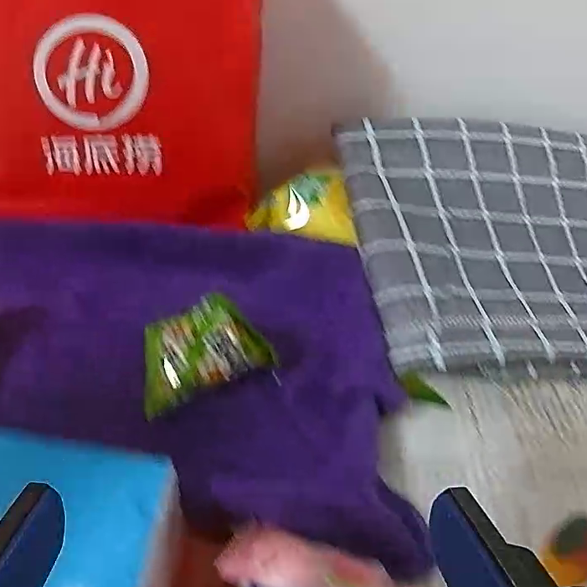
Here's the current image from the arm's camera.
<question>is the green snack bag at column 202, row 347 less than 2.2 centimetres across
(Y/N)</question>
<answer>N.</answer>
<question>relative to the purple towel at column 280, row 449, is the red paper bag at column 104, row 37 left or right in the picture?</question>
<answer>Left.</answer>
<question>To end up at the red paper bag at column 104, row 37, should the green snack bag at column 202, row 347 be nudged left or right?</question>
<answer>Left.</answer>
